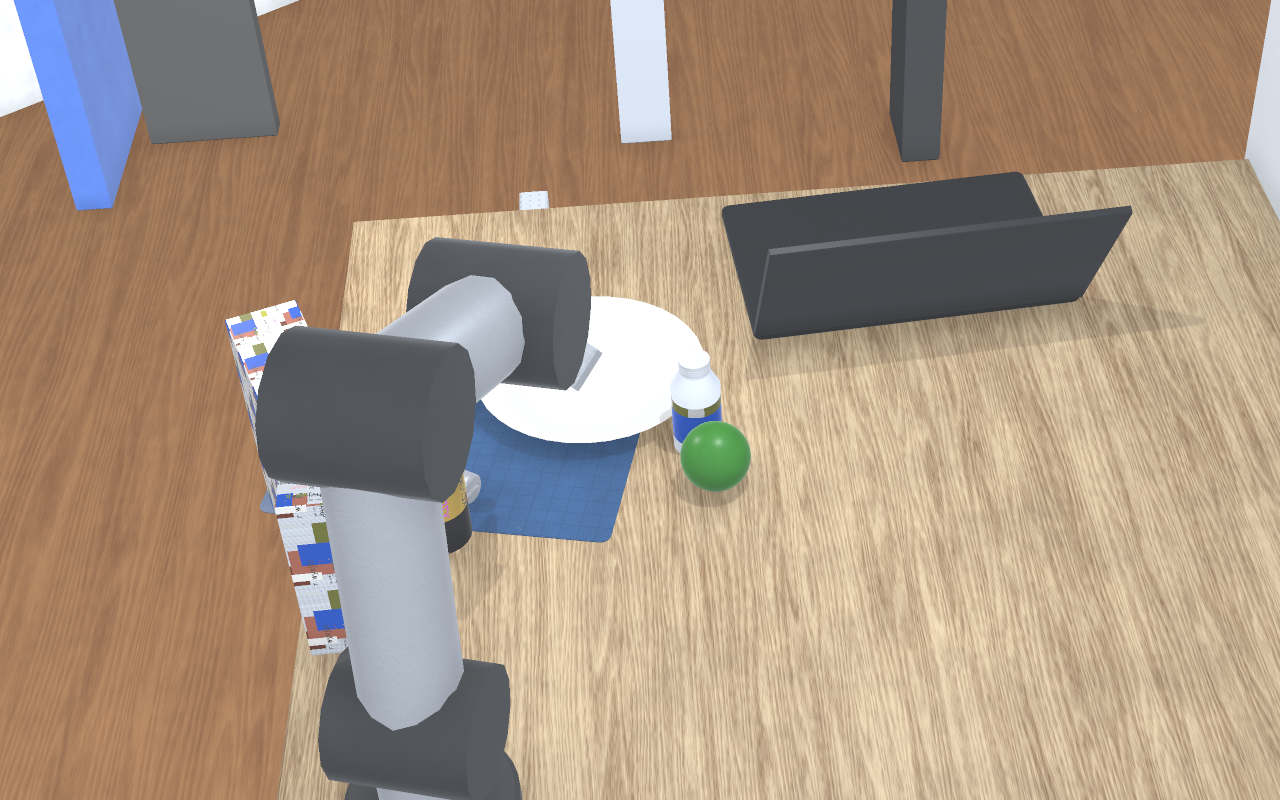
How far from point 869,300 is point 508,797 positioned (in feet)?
2.205

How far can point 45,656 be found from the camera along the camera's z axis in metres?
2.892

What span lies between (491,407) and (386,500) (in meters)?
0.613

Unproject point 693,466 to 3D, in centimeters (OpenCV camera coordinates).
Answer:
(5.0, 6.2, 179.4)

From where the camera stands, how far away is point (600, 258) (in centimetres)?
212.6

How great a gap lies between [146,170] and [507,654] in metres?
2.474

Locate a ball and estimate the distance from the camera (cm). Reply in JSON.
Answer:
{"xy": [715, 456], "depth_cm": 178.5}

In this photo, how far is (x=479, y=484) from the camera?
1.837m

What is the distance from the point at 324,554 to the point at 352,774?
0.234m

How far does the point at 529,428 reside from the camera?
188.6 centimetres

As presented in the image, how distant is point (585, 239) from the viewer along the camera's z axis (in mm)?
2155

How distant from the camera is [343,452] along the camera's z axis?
1.259 meters

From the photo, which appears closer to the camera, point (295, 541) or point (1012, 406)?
point (295, 541)

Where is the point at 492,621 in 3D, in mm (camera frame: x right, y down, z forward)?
(-131, 197, 1720)

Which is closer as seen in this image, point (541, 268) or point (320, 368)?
point (320, 368)

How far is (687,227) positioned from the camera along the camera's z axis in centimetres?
216.1

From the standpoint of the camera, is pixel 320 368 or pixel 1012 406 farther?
pixel 1012 406

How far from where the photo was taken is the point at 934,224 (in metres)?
2.117
